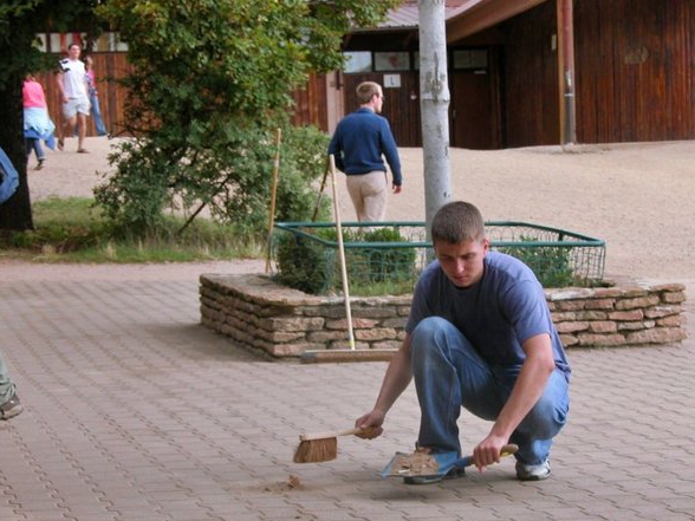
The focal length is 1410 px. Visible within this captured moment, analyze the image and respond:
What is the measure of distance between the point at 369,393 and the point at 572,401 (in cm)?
113

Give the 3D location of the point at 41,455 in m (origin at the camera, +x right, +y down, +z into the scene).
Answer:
(-1.39, 0.89, 6.43)

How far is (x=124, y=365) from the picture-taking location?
905 cm

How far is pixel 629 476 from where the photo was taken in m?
5.79

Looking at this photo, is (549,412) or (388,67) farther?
(388,67)

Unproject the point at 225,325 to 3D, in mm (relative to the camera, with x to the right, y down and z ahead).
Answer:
(-882, 469, 10170)

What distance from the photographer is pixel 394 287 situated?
9.50 metres

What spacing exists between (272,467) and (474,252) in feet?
4.96

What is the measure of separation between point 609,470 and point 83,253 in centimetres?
1069

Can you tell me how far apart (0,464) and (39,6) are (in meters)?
9.99

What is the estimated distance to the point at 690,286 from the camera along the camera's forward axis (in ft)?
43.6

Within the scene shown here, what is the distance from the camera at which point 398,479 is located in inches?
228

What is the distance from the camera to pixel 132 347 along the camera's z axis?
32.0 feet

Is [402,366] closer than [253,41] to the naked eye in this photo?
Yes

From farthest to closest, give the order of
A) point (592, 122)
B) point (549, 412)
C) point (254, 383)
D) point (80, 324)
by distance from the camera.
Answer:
point (592, 122) → point (80, 324) → point (254, 383) → point (549, 412)

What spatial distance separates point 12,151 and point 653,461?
12.1 m

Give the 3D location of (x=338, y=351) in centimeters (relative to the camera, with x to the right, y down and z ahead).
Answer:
(-6, 57, 883)

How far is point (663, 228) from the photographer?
17.5 m

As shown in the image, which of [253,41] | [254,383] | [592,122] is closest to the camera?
[254,383]

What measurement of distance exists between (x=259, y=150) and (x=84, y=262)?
2.27 meters

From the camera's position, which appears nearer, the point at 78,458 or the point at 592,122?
the point at 78,458

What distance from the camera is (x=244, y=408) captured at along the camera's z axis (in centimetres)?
752

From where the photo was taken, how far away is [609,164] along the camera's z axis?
2267cm
